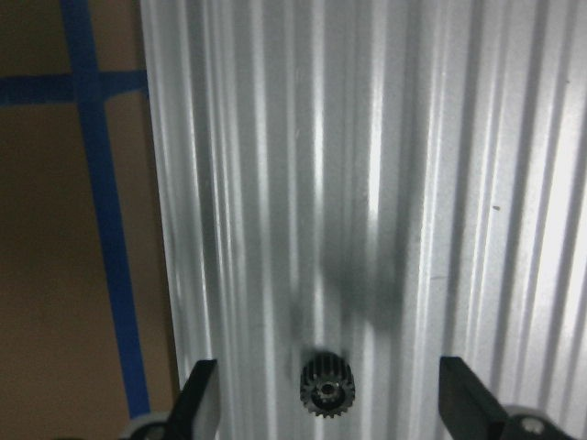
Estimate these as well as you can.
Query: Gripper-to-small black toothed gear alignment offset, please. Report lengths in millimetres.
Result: 0 millimetres to the right, 5 millimetres down
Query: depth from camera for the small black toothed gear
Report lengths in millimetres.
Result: 164 millimetres
